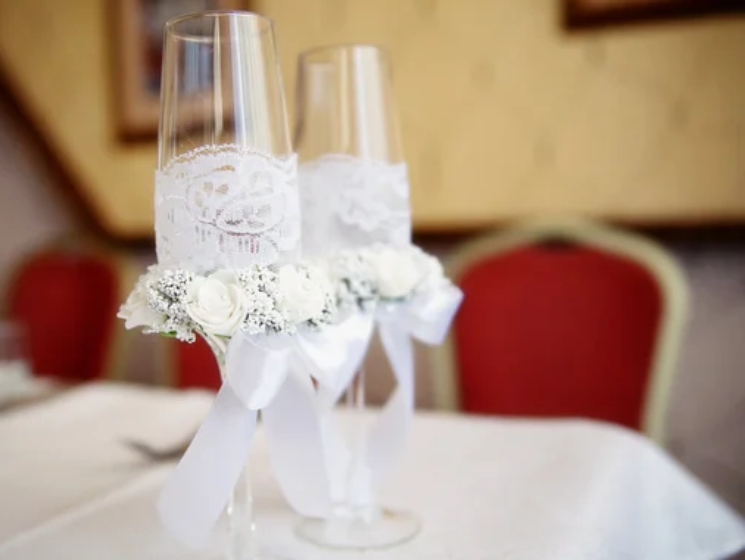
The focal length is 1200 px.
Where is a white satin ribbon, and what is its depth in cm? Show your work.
Position in the image: (234, 432)
Opposite edges: (187, 544), (309, 335)
Span in the image = √((309 − 187)² + (544 − 335)²) = 242 px
Real span ≈ 10.2 cm
Distance from the camera = focal length × real span ÷ span in the image = 1200 × 10.2 ÷ 242 = 50.6 cm
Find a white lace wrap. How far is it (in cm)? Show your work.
Position in the image: (227, 210)
Opposite edges: (156, 215), (298, 202)
Span in the image = √((298 − 156)² + (215 − 202)²) = 143 px
Real span ≈ 5.8 cm
Distance from the camera = focal length × real span ÷ span in the image = 1200 × 5.8 ÷ 143 = 48.7 cm
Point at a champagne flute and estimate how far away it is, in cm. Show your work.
Position in the image: (352, 218)
Opposite edges: (348, 46), (357, 546)
Span in the image = √((357 − 348)² + (546 − 46)²) = 500 px
Real span ≈ 23.8 cm
Distance from the camera = focal length × real span ÷ span in the image = 1200 × 23.8 ÷ 500 = 57.1 cm
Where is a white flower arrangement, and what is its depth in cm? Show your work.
Position in the image: (230, 301)
Opposite edges: (119, 308), (333, 298)
Span in the image = √((333 − 119)² + (308 − 298)²) = 214 px
Real span ≈ 8.5 cm
Distance from the camera = focal length × real span ÷ span in the image = 1200 × 8.5 ÷ 214 = 47.7 cm
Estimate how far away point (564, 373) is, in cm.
87.9
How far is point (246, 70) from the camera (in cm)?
49.2
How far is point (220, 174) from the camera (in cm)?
48.6
